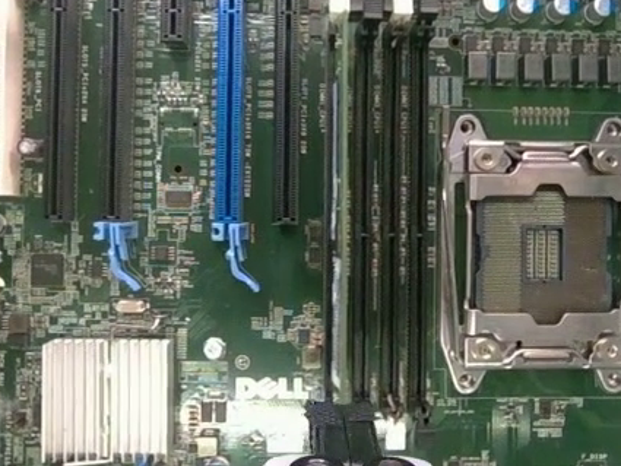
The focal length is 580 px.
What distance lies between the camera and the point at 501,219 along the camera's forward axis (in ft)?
0.702

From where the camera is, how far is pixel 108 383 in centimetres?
20.6

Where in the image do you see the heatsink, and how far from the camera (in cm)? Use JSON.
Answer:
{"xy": [107, 398], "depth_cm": 20.6}

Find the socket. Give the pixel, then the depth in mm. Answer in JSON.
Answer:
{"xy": [548, 235], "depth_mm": 215}

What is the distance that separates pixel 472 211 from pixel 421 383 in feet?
0.219

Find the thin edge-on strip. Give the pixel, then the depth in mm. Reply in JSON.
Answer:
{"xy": [342, 216], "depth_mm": 213}

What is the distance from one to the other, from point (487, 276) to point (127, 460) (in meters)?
0.149

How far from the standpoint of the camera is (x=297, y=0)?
0.672 feet

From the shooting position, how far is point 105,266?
0.214 m

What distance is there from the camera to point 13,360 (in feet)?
0.703

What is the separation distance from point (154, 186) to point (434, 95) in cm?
11.1

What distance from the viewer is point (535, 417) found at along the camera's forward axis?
0.720 feet

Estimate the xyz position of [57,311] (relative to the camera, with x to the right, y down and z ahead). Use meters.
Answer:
(-0.094, 0.029, 0.214)

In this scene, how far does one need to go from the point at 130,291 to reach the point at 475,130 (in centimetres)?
14.2

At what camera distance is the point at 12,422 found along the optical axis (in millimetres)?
215

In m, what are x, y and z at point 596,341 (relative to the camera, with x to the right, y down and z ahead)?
(0.107, 0.040, 0.214)

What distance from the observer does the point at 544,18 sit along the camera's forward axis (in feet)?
0.708
